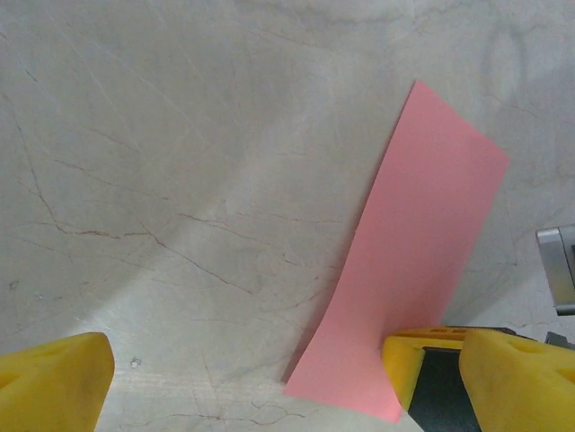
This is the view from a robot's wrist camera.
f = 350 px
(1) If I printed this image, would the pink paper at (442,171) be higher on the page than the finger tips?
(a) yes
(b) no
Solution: a
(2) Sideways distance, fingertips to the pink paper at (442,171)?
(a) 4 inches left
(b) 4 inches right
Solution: b
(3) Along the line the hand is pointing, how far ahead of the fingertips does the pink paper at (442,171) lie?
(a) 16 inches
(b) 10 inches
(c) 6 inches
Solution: c
